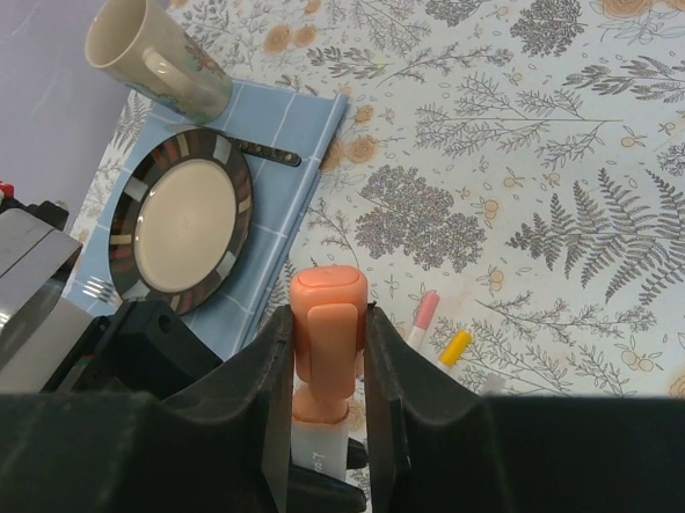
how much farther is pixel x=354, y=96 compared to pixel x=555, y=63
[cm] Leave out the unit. 8.9
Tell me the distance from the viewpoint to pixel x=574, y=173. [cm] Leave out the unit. 35.6
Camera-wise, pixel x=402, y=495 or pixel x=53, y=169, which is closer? pixel x=402, y=495
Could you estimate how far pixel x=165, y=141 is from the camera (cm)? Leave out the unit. 54.6
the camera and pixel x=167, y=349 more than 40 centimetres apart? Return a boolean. false
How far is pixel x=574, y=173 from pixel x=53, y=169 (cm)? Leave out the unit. 66.3
